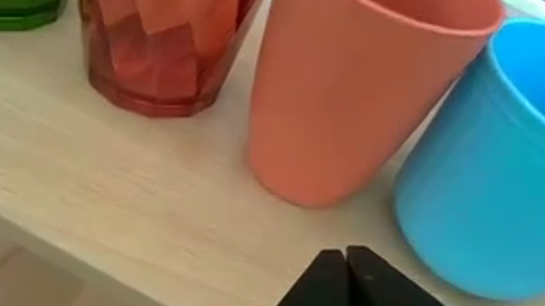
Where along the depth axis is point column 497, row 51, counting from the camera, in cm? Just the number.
22
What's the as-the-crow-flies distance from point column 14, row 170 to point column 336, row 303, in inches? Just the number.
7
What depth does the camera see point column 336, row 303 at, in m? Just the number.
0.08
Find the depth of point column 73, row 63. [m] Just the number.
0.26
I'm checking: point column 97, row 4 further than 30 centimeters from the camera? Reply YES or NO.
NO.
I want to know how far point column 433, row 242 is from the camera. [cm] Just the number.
23
